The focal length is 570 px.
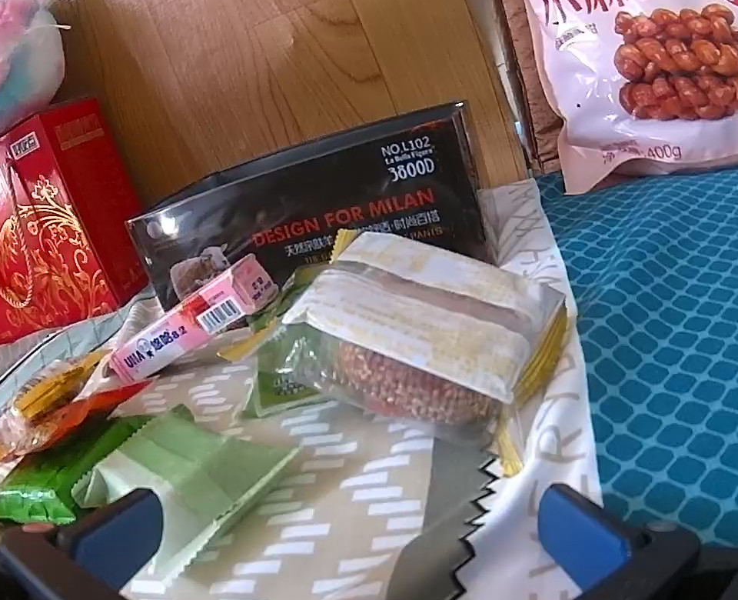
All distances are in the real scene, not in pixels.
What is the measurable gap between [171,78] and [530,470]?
476 mm

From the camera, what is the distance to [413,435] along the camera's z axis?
0.191 metres

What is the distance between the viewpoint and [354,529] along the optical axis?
0.526 feet

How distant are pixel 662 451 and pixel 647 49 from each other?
0.911 feet

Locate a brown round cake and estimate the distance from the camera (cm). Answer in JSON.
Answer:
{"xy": [425, 356], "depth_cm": 17.2}

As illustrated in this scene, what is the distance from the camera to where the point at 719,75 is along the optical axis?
294 mm

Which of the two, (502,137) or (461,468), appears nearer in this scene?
(461,468)

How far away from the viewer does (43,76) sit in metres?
0.425

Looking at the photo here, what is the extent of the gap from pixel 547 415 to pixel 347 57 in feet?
1.258

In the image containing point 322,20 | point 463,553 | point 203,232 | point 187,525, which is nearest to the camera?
point 463,553

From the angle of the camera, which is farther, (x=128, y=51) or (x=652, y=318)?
(x=128, y=51)

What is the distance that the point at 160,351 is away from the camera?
28.4cm

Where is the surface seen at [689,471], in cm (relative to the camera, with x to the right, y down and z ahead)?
(9.0, 4.5, 13.6)

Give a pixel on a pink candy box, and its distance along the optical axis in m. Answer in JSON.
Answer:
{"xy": [194, 325], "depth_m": 0.268}

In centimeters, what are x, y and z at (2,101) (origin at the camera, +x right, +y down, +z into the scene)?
(-30.9, -18.0, 39.7)

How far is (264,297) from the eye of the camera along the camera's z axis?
0.260 meters

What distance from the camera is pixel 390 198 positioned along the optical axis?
0.280 meters

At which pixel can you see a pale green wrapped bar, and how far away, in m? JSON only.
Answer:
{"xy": [202, 479], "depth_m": 0.175}

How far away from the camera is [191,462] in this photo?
0.594 ft

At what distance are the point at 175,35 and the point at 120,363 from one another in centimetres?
33.4
